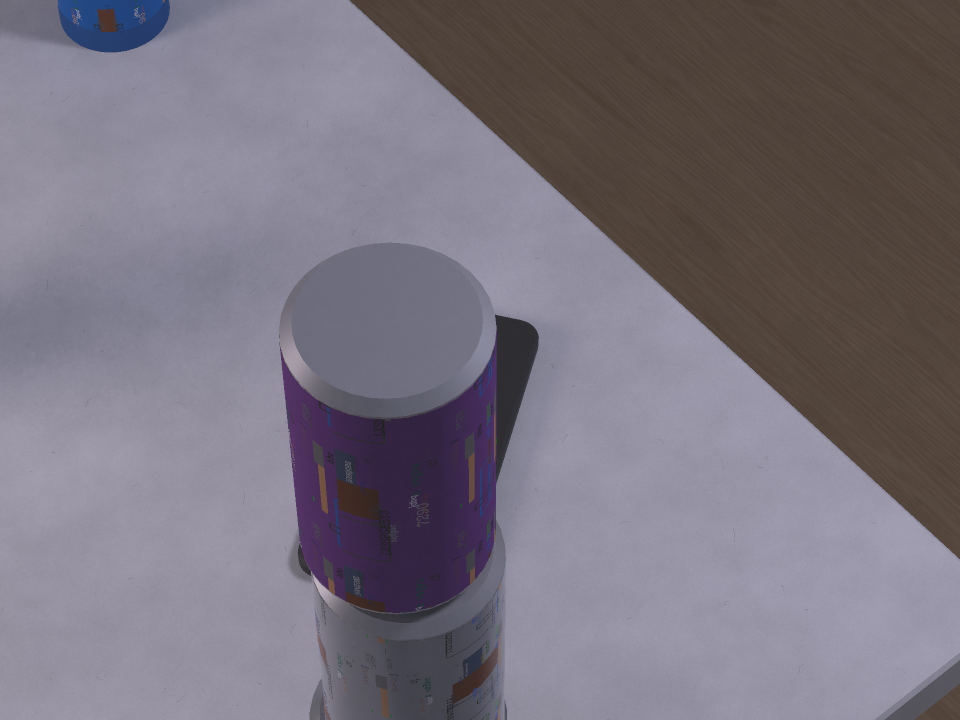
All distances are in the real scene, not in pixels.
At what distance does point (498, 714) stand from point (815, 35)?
1.668 meters

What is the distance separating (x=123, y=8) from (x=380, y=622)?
52.5 cm

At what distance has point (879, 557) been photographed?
3.975ft

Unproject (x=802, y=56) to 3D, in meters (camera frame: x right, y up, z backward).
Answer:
(0.297, 0.280, -2.578)

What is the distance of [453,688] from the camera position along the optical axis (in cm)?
96.0

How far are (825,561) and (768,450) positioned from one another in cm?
6.2

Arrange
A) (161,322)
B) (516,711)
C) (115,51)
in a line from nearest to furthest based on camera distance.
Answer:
(516,711)
(161,322)
(115,51)

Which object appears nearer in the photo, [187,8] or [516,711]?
[516,711]

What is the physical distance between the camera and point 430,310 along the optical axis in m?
0.848

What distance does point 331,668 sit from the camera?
38.20 inches

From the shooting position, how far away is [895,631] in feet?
3.904

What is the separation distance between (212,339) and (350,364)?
1.485 ft

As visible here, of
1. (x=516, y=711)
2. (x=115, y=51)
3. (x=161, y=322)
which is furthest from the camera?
(x=115, y=51)

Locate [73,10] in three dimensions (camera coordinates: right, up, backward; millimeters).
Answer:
(-198, 171, -1366)

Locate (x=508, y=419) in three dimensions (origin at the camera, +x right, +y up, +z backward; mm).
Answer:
(13, -26, -1244)

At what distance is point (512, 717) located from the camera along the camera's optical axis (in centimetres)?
116.6

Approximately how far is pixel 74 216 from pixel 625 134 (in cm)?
125.1

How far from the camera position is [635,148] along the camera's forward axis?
251.4 cm

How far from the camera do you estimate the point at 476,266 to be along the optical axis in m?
1.305

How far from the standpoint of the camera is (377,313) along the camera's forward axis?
2.779ft

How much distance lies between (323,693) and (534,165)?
5.006ft

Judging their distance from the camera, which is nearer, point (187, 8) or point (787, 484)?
point (787, 484)
